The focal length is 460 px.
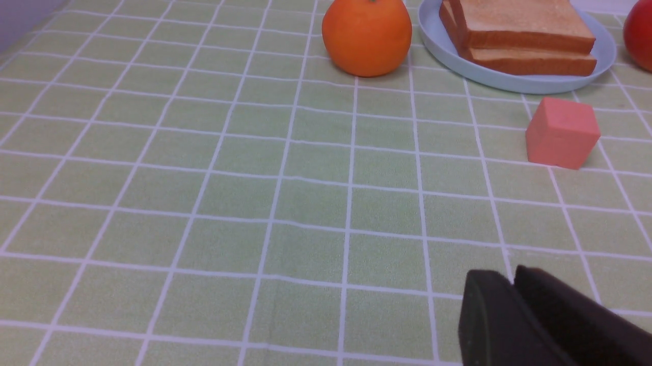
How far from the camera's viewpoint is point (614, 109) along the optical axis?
0.39 meters

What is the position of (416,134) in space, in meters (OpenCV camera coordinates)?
(0.067, -0.041, 0.352)

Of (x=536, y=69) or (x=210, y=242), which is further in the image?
(x=536, y=69)

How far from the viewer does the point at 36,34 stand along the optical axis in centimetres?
41.2

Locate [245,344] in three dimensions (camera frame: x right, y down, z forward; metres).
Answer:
(-0.041, 0.077, 0.228)

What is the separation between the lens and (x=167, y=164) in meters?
0.31

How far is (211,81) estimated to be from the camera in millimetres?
380

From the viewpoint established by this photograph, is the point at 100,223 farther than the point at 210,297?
Yes

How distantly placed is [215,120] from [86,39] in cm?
16.6

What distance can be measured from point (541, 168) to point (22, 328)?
1.095 ft

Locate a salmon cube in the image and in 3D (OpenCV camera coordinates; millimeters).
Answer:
(562, 132), at (159, -38, 316)

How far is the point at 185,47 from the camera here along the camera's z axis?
414mm

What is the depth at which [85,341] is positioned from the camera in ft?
0.73

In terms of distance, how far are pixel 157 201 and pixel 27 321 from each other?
0.306 feet

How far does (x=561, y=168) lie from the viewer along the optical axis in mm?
337

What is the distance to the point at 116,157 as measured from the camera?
0.31 metres

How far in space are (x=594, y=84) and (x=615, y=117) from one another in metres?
0.05

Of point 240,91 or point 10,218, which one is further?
point 240,91
